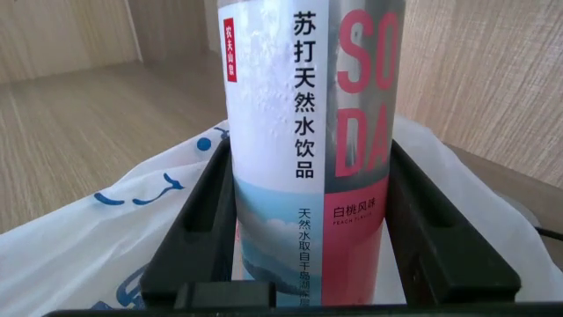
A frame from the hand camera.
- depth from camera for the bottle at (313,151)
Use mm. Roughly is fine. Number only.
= 76
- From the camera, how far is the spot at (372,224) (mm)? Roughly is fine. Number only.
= 94
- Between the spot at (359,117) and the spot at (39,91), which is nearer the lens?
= spot at (359,117)
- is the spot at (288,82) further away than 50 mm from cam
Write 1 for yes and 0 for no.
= 1
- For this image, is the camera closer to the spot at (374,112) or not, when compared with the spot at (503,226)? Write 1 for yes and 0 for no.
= 1
